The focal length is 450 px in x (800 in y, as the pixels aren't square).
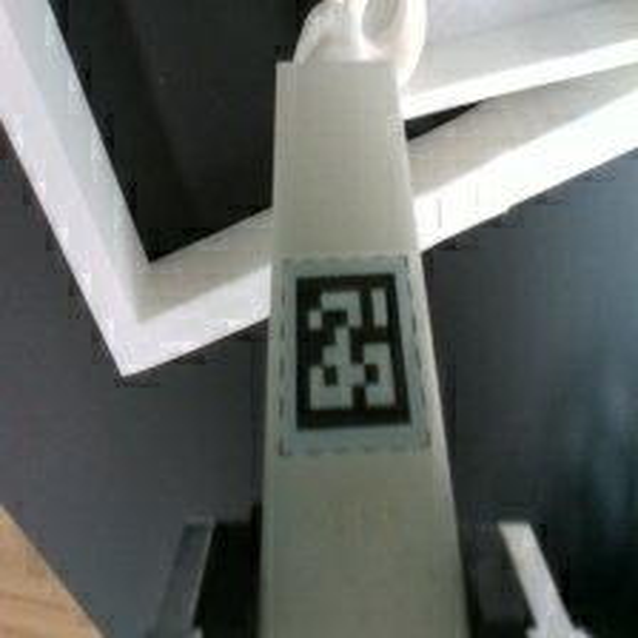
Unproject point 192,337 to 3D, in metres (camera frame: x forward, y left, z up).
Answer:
(0.253, 0.074, -0.007)

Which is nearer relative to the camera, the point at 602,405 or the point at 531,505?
the point at 602,405

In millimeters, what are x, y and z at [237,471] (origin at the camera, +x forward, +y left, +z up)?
(354, 67, -70)

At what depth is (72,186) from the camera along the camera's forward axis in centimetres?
21.2

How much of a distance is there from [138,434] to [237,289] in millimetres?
133

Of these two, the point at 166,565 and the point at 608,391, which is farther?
the point at 166,565

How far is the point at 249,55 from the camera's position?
226 mm

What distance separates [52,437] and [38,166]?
15.6cm

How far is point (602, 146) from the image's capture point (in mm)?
231

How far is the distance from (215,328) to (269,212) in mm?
49

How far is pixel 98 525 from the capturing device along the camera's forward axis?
1.194 feet

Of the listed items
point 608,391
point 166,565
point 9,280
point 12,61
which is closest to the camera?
point 12,61

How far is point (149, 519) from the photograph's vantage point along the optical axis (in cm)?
36.7

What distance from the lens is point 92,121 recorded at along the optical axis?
231 millimetres

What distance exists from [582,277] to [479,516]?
15.9 cm

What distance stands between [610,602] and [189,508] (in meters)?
0.46

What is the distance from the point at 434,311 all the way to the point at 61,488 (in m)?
0.29

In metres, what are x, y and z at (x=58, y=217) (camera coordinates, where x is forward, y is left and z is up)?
(0.217, 0.128, 0.026)

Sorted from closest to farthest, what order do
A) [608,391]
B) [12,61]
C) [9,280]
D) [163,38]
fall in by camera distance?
[12,61], [163,38], [9,280], [608,391]

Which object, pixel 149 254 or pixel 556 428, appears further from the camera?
pixel 556 428

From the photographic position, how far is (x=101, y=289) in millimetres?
235

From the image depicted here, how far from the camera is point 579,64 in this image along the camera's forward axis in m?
0.23

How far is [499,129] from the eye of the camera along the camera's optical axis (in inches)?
9.07
